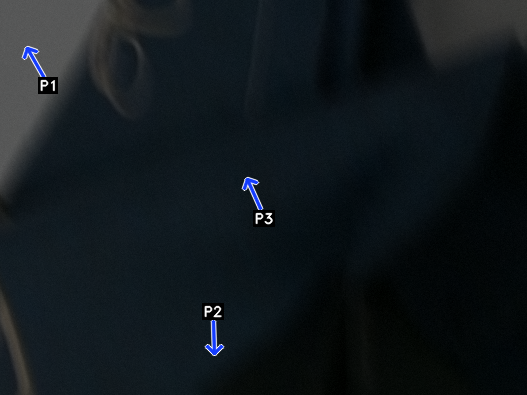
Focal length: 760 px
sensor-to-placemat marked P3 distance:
15.2 cm
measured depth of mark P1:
26.5 cm
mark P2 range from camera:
16.9 cm
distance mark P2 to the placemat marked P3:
4.2 cm
